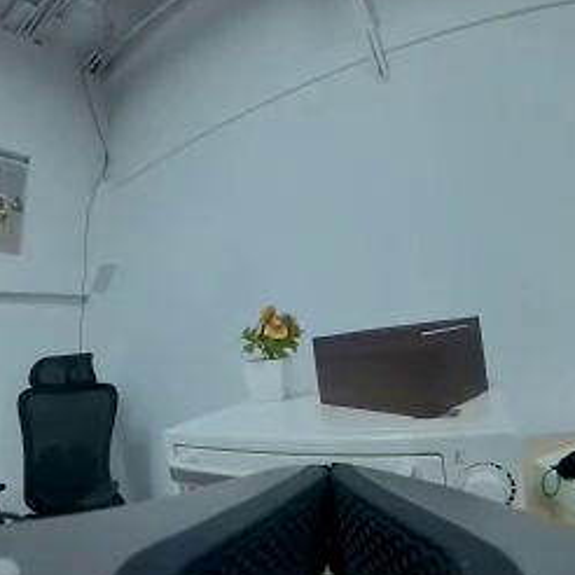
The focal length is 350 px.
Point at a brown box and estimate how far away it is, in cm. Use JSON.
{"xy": [424, 368], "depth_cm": 35.4}
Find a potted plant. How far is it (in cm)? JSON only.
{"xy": [269, 344], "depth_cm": 55.5}
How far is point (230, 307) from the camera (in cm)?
141.2
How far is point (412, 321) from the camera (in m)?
1.11
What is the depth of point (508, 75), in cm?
100.2
